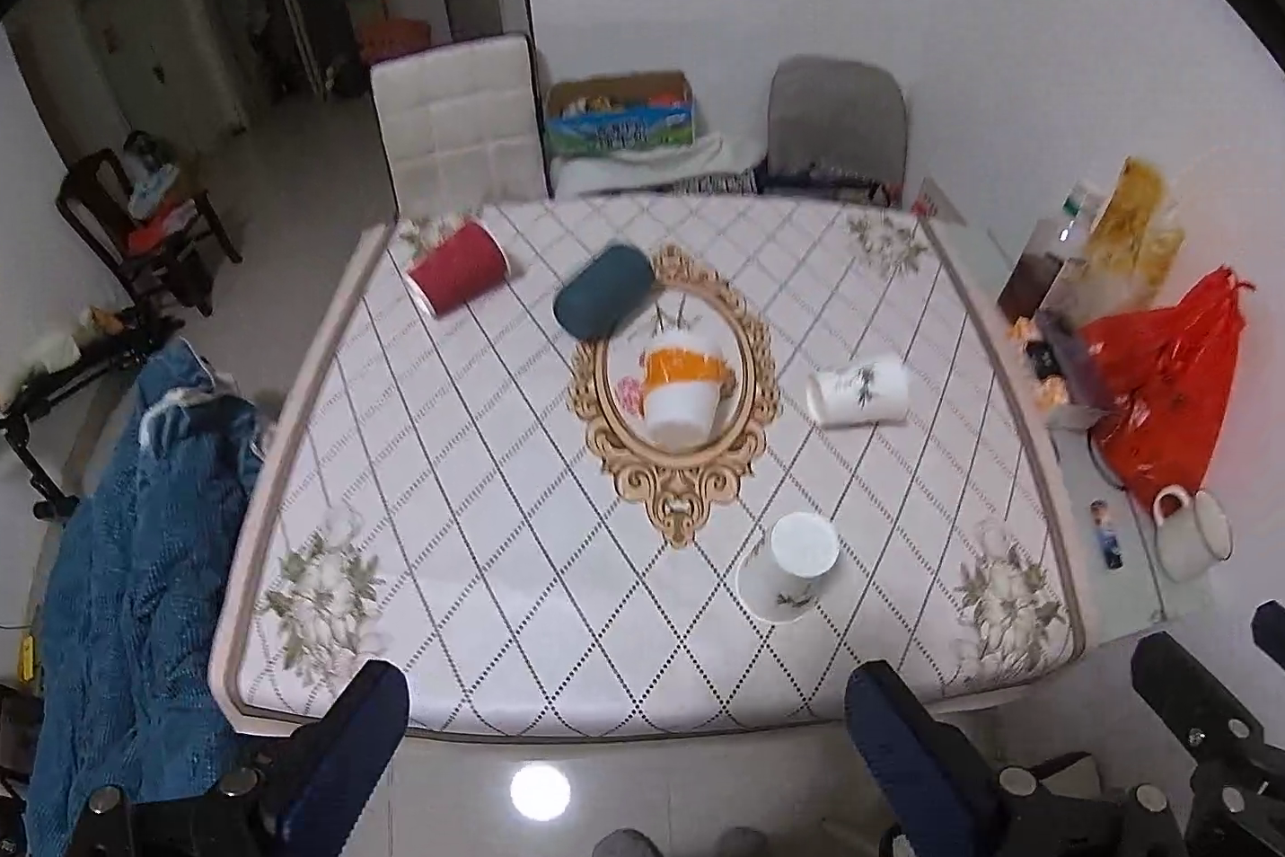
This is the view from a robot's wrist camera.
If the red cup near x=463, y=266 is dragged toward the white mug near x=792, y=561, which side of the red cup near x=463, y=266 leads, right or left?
right

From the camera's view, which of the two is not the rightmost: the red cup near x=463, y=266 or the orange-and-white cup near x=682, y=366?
the red cup

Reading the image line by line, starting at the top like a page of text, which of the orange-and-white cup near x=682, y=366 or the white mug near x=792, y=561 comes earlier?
the orange-and-white cup

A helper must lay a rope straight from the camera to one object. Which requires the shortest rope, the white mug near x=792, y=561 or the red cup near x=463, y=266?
the white mug

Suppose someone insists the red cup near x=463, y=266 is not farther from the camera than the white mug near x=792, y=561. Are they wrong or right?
wrong

